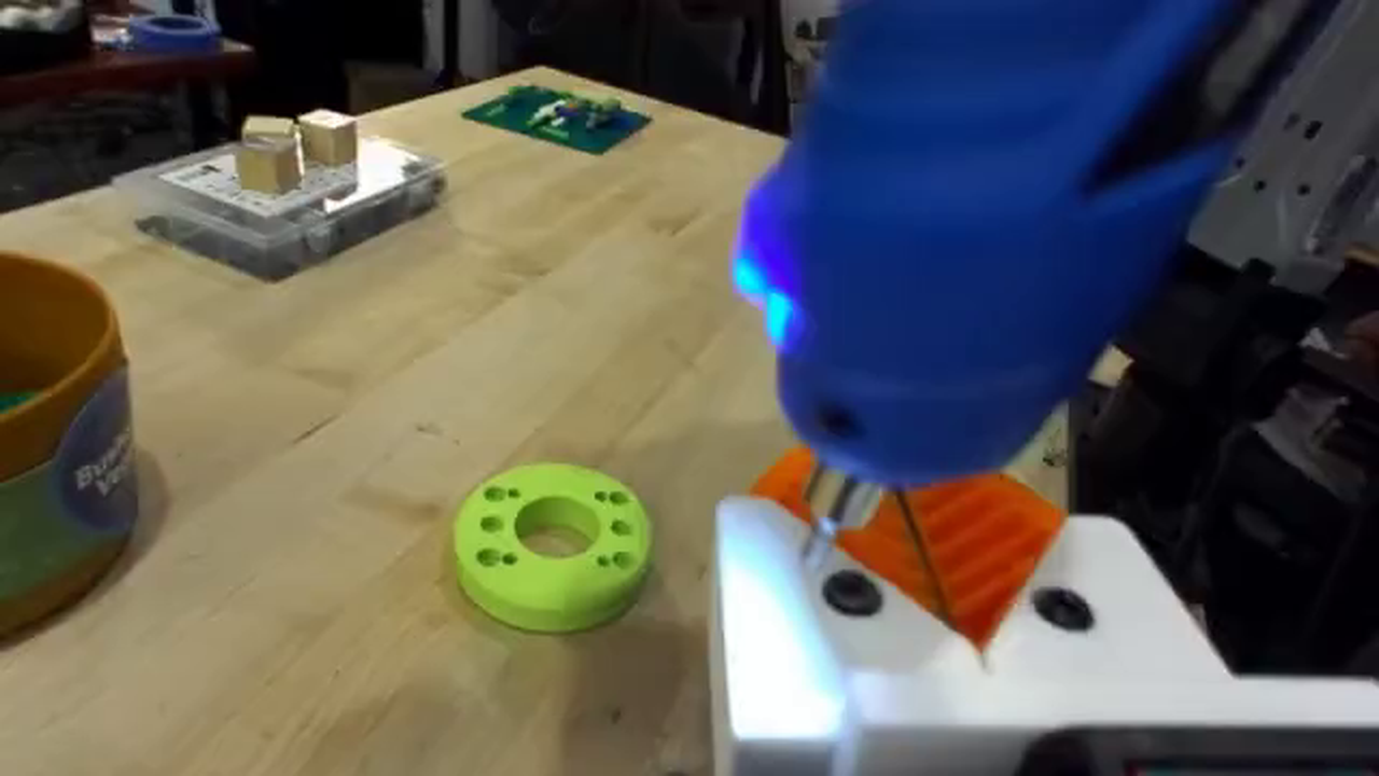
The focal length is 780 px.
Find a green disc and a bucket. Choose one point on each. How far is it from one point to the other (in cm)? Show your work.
Green disc: at (552, 546), depth ≈ 36.7 cm
Bucket: at (52, 466), depth ≈ 27.4 cm
Difference across the image ≈ 16.5 cm
Depth difference = 36.7 - 27.4 = 9.3 cm
Straight-line distance = √(difference across the image² + depth difference²) = √(16.5² + 9.3²) = 18.9 cm
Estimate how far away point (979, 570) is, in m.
0.12
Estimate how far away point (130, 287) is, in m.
0.49
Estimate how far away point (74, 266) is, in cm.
49.7
